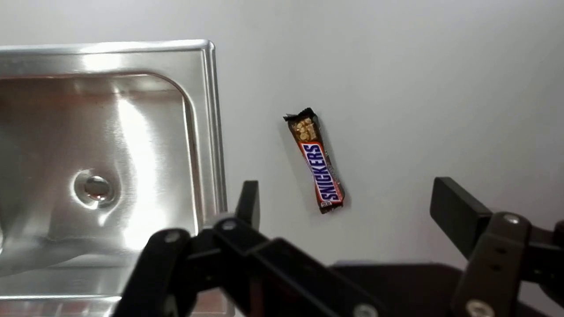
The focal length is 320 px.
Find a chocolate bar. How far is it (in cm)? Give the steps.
Position in the image: (302, 121)
Edge pixels: (298, 113), (335, 207)
Size in the image = sqrt((335 - 298)**2 + (207 - 113)**2) = 101 px
Real size ~ 12.1 cm
Distance = focal length * real size / size in the image = 320 * 12.1 / 101 = 38.3 cm
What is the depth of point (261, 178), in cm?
39.7
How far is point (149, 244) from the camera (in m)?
0.11
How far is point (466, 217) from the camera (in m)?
0.13
